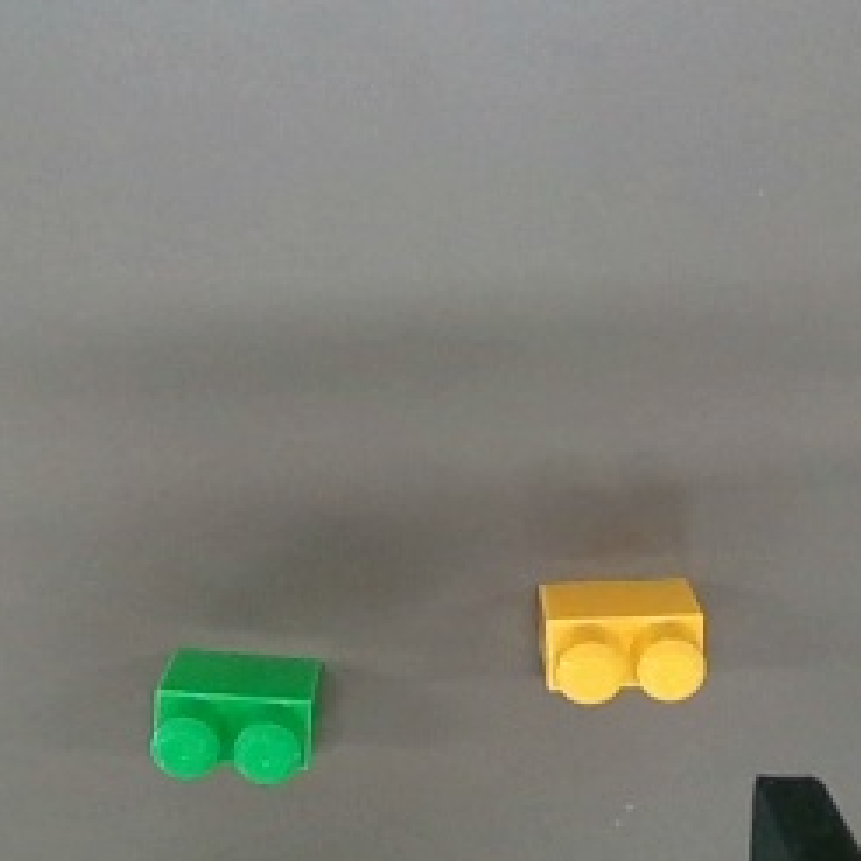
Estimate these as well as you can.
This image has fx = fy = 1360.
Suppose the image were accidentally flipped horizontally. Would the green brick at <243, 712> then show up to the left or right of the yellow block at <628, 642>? right
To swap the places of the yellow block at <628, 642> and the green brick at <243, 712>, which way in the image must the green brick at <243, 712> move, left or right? right
